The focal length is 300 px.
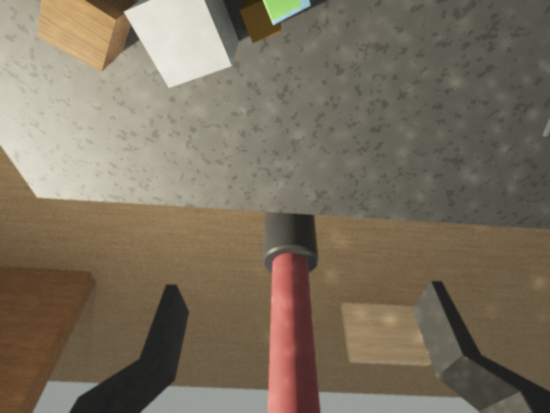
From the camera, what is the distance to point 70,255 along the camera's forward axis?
5.737 feet

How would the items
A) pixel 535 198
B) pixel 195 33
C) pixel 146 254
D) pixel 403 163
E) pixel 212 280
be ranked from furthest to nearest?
1. pixel 212 280
2. pixel 146 254
3. pixel 535 198
4. pixel 403 163
5. pixel 195 33

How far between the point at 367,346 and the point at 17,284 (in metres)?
2.173

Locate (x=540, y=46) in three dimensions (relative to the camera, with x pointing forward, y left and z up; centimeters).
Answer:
(26.1, -23.3, 14.0)

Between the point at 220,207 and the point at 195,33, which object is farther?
the point at 220,207

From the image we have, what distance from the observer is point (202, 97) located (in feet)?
0.987

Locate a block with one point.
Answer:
(185, 36)

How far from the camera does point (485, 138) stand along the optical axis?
1.079ft

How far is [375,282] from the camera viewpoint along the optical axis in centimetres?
190.8

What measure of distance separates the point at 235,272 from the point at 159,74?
1.660 metres

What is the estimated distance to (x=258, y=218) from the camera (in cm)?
148.3

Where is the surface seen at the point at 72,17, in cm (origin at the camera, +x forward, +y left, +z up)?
(21.2, 14.4, 13.4)

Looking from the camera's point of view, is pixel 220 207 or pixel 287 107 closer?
pixel 287 107

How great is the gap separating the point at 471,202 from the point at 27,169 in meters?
0.576

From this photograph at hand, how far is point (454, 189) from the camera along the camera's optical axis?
0.384 meters

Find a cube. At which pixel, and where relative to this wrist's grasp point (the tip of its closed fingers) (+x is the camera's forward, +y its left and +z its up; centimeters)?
(258, 20), offset (10.4, 2.4, 18.1)

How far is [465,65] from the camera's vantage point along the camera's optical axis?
0.899 ft

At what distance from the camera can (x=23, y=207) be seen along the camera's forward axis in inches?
57.51

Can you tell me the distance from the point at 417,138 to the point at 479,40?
0.335ft
